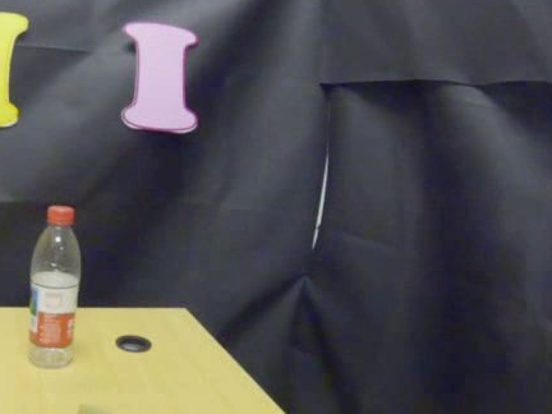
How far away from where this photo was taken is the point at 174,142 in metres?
0.89

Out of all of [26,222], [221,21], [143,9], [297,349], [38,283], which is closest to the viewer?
[38,283]

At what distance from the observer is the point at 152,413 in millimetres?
408

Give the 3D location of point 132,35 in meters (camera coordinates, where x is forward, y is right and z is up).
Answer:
(0.809, -0.260, 0.455)

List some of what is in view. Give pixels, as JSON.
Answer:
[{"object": "water bottle", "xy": [53, 289]}]

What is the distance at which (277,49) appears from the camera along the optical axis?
97.7 cm

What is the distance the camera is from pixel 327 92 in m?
1.02

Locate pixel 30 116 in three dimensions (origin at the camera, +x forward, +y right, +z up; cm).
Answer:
(70.9, -45.9, 23.6)

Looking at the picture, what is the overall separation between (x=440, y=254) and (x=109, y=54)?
0.80 meters

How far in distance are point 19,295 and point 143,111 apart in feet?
1.73

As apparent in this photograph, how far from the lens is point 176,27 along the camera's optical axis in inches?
33.90

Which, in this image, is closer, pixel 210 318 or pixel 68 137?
pixel 68 137

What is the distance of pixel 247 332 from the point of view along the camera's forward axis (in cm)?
101.9

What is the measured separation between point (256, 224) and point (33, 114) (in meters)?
0.57

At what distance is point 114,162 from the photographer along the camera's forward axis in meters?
0.81

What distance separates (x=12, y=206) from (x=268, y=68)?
2.291 ft

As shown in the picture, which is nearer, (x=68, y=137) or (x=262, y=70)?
(x=68, y=137)

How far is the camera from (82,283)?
79.1 cm
